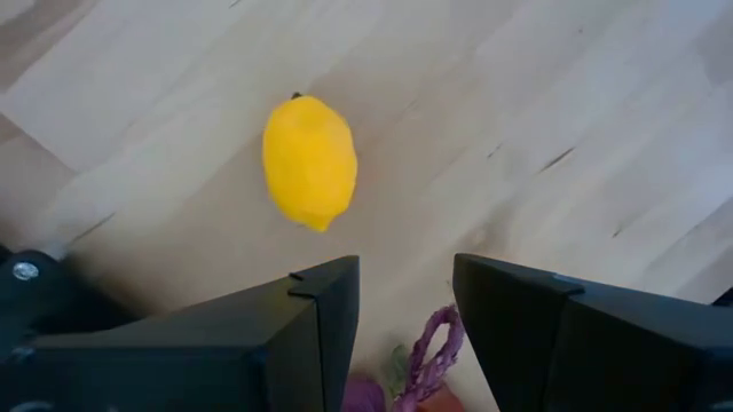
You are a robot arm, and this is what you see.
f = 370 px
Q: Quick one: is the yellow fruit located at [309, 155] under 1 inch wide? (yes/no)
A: no
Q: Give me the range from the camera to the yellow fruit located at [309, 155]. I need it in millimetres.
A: 178
